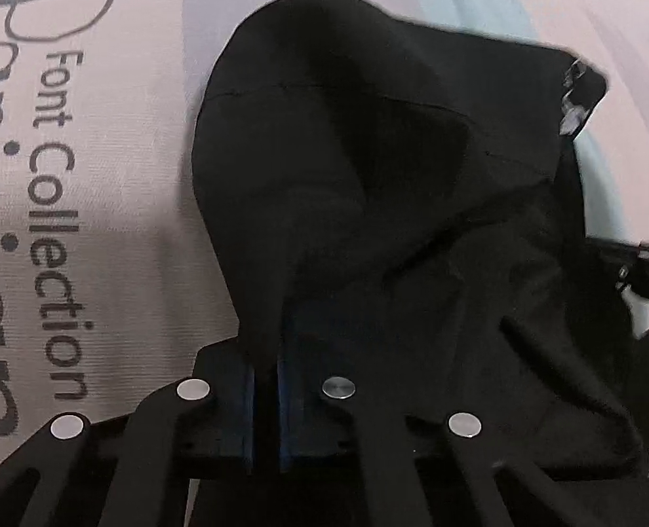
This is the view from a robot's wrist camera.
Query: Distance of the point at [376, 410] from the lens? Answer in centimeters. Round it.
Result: 8
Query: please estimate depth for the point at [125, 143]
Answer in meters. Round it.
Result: 0.11
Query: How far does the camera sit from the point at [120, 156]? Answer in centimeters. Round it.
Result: 11
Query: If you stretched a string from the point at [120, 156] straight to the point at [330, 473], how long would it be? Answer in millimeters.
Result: 102
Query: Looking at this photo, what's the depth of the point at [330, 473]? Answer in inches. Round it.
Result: 3
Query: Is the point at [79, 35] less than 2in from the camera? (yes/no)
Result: no
